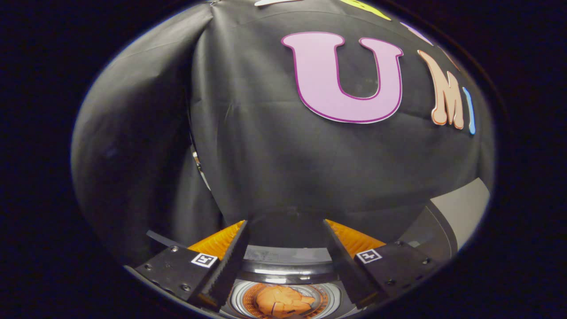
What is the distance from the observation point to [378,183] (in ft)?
0.947

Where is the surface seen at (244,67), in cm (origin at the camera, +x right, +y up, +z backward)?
(-7.8, 20.7, -20.1)

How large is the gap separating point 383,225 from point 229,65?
0.597 metres

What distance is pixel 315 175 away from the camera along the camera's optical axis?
0.989 ft

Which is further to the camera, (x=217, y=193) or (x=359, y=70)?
(x=217, y=193)

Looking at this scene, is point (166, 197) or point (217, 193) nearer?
point (166, 197)

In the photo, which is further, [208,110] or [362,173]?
[362,173]

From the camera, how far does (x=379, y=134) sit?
9.46 inches

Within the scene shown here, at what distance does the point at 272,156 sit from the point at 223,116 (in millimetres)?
134

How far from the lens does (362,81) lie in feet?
0.645

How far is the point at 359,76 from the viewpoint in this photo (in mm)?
192

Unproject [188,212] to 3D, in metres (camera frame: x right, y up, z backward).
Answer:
(-0.236, -0.131, -0.273)

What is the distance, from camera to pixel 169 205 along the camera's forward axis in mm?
228

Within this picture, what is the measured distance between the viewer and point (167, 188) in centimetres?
22.5

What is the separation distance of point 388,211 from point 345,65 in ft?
1.390

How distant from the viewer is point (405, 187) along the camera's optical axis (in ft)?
0.922

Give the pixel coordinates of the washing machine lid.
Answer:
(447, 217)

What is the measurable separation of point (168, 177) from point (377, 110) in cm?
44.3

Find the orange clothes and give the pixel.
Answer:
[283, 301]
